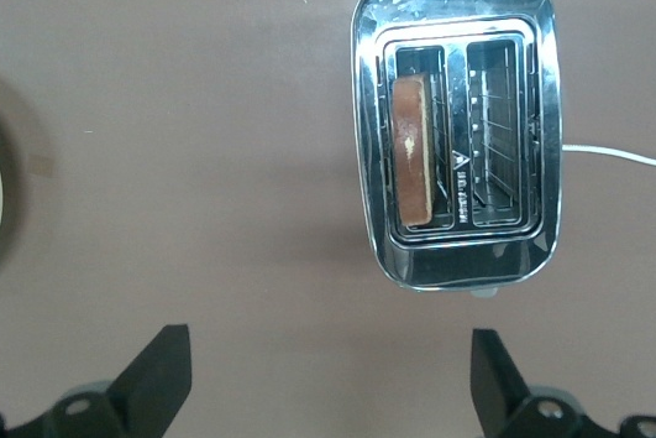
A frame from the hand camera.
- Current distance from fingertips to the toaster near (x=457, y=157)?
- About 22.6 centimetres
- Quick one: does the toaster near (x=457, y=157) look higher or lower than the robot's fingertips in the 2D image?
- Higher
